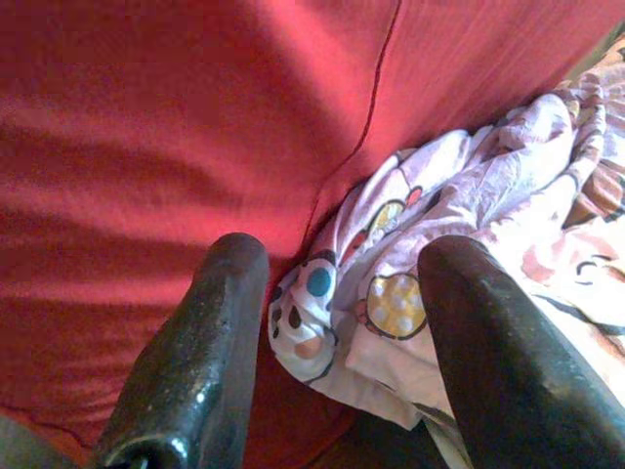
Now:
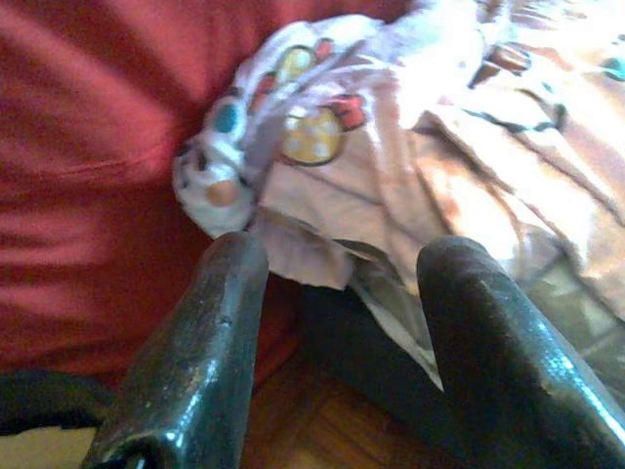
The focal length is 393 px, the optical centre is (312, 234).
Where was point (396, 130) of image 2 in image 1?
hidden
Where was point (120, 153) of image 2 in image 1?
hidden
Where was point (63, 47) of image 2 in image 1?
hidden
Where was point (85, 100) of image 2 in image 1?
hidden
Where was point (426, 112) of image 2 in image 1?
hidden
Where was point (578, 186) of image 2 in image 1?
out of view
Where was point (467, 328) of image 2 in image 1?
on the gripper
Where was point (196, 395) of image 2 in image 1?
on the gripper
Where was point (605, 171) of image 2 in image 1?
out of view
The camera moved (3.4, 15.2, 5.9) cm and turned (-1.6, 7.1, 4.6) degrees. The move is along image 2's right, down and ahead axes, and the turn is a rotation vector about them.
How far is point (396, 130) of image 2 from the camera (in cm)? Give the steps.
In image 1: hidden, so can't triangulate
Depth ≈ 31.6 cm
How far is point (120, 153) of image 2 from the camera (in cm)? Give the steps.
In image 1: hidden, so can't triangulate
Depth ≈ 30.1 cm
